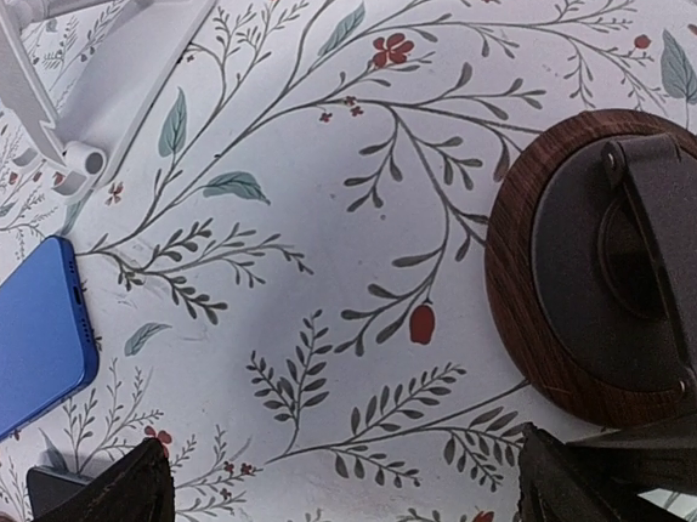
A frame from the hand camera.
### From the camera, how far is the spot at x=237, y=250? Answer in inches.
5.2 in

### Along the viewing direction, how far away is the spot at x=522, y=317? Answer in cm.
10.1 cm

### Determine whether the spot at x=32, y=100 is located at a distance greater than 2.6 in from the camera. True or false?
True

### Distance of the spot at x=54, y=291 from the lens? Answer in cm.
14.6 cm

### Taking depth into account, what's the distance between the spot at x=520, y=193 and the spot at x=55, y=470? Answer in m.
0.208 m

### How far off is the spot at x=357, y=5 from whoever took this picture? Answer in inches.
5.5 in

